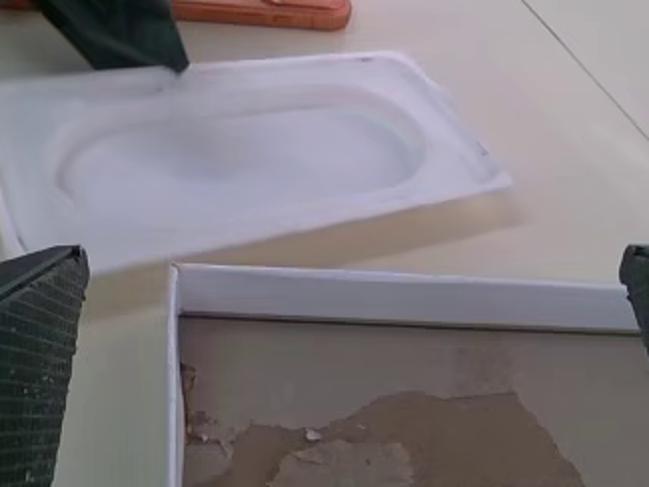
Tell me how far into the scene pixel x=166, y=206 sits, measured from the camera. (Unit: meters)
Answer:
0.247
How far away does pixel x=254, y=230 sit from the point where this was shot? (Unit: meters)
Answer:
0.248
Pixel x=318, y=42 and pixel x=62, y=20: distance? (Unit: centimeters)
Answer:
11.3
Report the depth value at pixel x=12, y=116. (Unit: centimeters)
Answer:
25.7
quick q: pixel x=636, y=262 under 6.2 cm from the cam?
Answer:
No.
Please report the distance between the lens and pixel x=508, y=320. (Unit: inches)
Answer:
9.4
